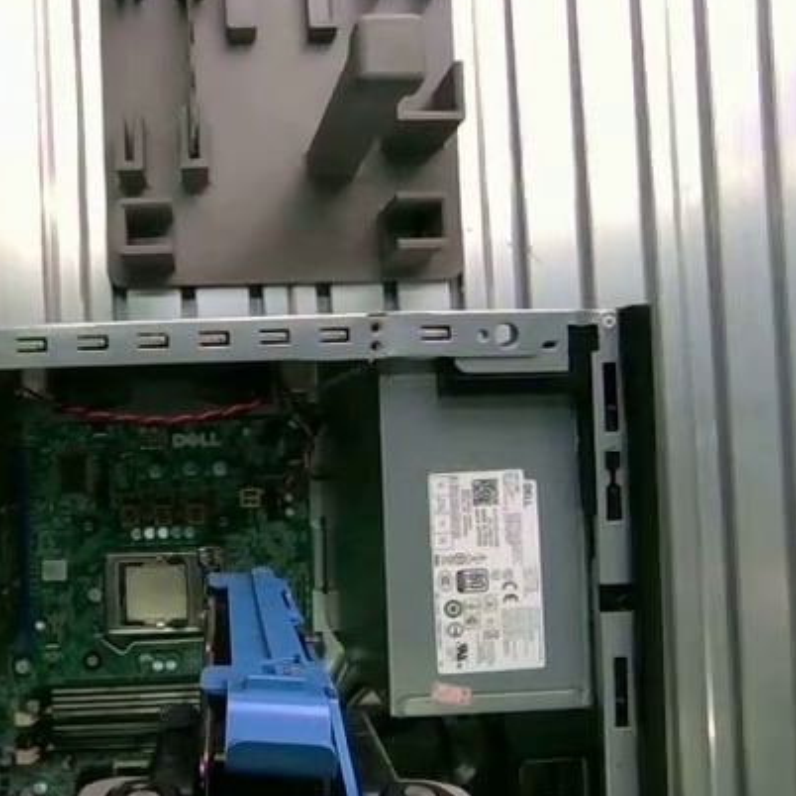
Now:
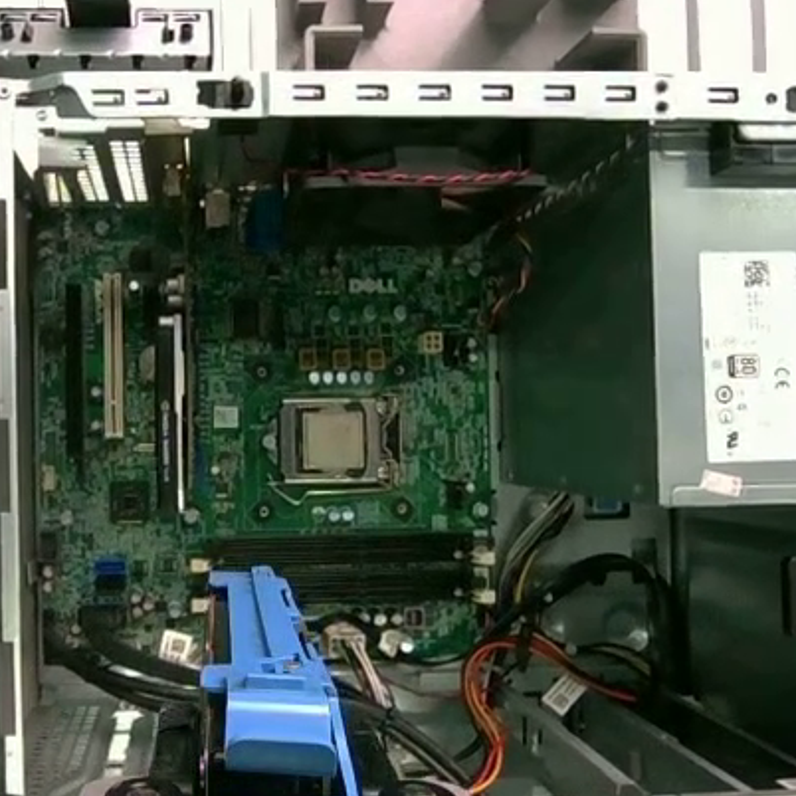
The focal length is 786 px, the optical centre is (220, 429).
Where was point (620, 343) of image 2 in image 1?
[372, 545]
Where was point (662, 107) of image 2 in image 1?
[376, 347]
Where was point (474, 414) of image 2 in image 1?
[296, 562]
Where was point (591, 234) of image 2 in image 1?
[358, 428]
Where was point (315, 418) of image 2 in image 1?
[138, 572]
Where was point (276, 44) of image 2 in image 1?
[105, 201]
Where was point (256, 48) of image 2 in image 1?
[86, 205]
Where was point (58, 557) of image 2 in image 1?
out of view
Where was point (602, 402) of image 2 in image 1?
[367, 593]
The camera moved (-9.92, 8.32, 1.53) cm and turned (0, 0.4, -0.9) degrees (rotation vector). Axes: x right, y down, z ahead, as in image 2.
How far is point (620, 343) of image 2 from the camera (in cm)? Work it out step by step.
In image 1: (372, 545)
Lens distortion: small
Corrected for the turn = (372, 545) rotated by (0, -0.4, 0.9) degrees = (364, 547)
Parallax in x = 364 - 620 = -256 px
Pixels from centre = 364 - 220 = 144 px
Depth = (focal length · move right - pixels from centre · move ahead) / parallax = (786 · (-9.92) - 144 · 1.53) / (-256) = (-7797.12 - 220.32) / (-256) = -8017.44 / (-256) = 31.3 cm
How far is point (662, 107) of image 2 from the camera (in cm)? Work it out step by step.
In image 1: (376, 347)
Lens distortion: small
Corrected for the turn = (376, 347) rotated by (0, -0.4, 0.9) degrees = (372, 350)
Parallax in x = 372 - 662 = -290 px
Pixels from centre = 372 - 220 = 152 px
Depth = (focal length · move right - pixels from centre · move ahead) / parallax = (786 · (-9.92) - 152 · 1.53) / (-290) = (-7797.12 - 232.56) / (-290) = -8029.68 / (-290) = 27.7 cm
